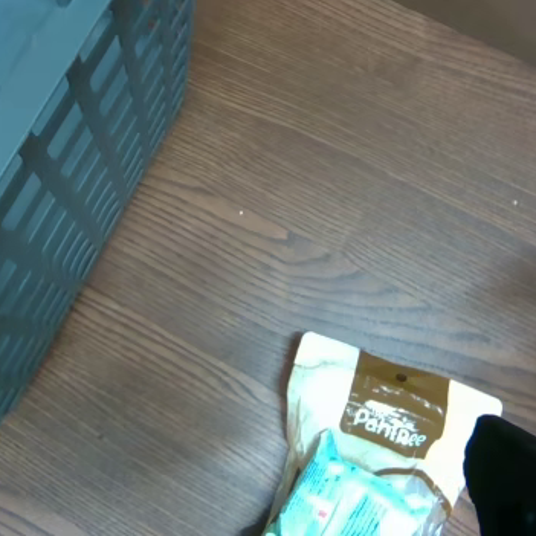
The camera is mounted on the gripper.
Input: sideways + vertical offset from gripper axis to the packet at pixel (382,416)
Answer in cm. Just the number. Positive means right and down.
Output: 11.3, 17.9
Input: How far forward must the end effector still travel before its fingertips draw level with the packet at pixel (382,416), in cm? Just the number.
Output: 19.6
